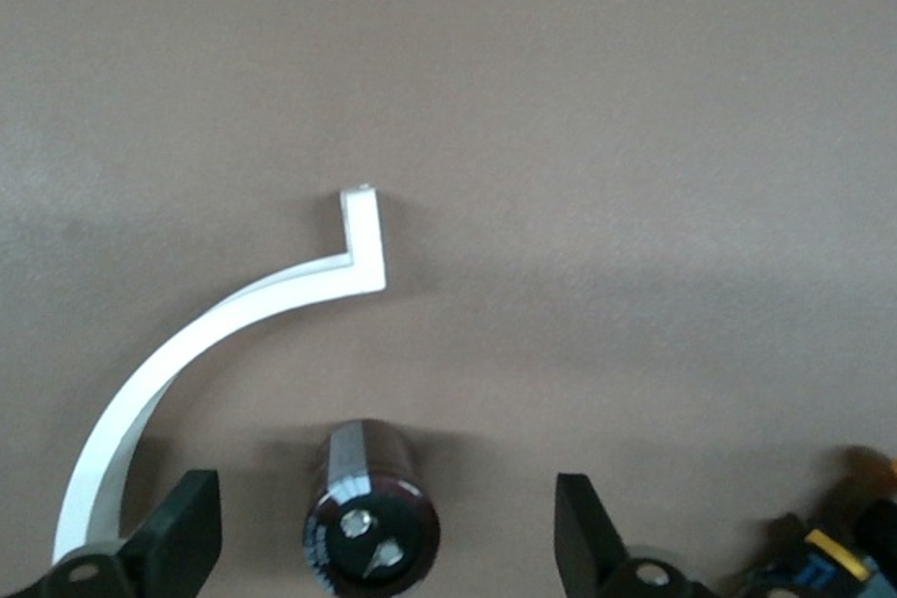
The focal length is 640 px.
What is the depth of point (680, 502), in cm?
19.4
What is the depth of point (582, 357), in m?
0.19
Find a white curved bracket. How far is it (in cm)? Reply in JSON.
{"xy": [89, 520], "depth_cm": 14.9}
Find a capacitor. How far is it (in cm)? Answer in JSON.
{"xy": [373, 525], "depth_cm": 13.5}
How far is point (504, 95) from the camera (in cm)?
18.4
